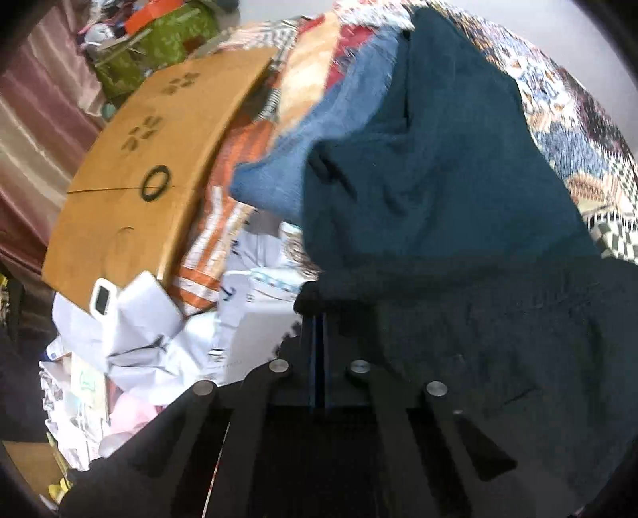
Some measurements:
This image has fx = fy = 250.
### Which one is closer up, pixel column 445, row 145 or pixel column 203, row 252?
pixel column 445, row 145

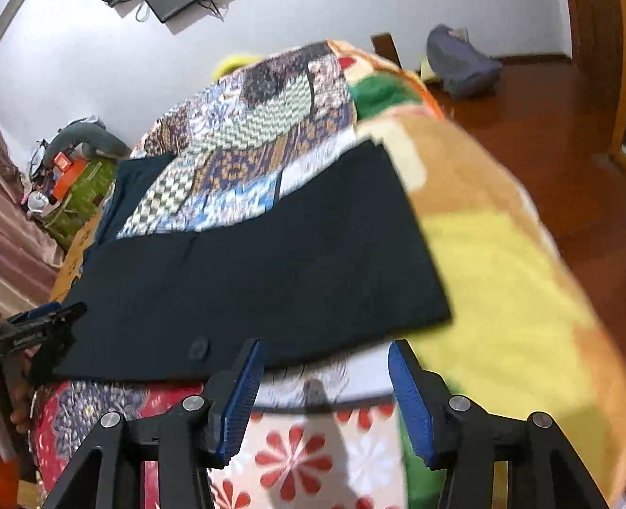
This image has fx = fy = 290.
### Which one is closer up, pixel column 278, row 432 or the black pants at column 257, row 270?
pixel column 278, row 432

